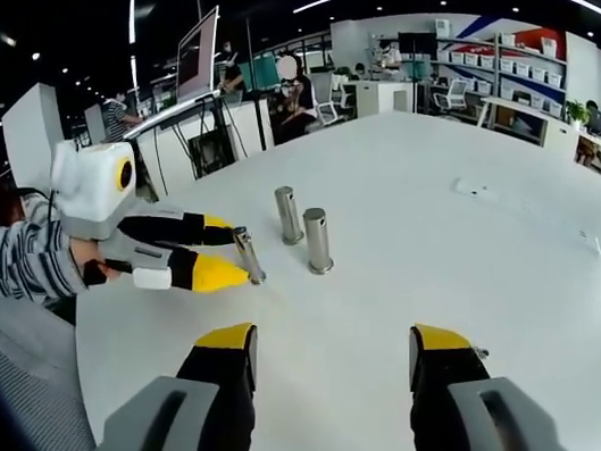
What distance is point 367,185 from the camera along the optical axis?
0.37 meters

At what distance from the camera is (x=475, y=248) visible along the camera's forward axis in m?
0.22

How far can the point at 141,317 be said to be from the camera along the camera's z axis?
8.28 inches

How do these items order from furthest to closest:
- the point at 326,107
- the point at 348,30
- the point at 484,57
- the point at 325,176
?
the point at 348,30
the point at 484,57
the point at 326,107
the point at 325,176

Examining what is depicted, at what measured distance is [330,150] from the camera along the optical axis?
53.1 cm

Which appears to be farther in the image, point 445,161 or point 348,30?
point 348,30

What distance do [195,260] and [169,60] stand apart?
16.556 ft

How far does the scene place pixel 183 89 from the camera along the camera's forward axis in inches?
24.85

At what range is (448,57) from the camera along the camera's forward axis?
10.629 feet

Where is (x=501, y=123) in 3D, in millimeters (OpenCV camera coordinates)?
(3458, -1798, 2803)

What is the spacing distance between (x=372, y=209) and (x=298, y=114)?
2.18 meters

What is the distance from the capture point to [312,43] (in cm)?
444.7

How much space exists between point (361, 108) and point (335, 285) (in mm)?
3452

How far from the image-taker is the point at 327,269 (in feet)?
0.78

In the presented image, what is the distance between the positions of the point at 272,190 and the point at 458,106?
14.297ft

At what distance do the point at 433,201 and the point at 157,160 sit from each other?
1965 millimetres

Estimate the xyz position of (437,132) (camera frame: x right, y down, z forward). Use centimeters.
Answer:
(41.1, -28.4, 60.3)

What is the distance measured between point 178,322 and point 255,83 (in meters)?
1.75

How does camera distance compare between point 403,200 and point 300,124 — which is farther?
point 300,124

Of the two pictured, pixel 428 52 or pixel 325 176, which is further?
pixel 428 52

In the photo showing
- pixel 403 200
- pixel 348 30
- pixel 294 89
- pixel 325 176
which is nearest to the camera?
pixel 403 200

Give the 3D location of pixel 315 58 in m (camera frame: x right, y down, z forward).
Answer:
(0.266, -3.935, 4.684)

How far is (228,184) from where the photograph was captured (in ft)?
1.47
